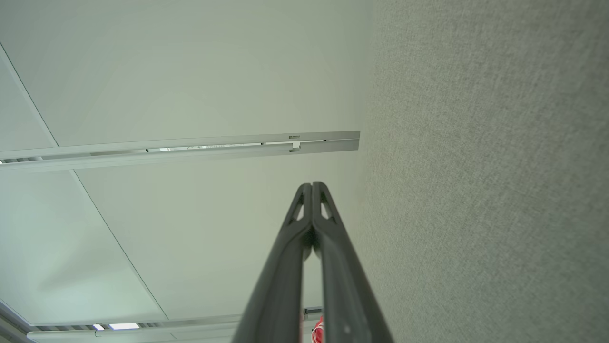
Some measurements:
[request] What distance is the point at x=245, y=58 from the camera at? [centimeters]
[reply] 65.4cm
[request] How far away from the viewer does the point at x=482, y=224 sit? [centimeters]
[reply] 16.1cm
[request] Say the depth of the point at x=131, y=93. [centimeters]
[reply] 68.0cm
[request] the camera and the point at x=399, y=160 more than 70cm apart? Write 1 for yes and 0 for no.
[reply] 0
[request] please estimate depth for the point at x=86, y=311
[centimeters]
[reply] 119.3cm
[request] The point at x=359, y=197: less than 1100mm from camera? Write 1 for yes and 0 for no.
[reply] 1
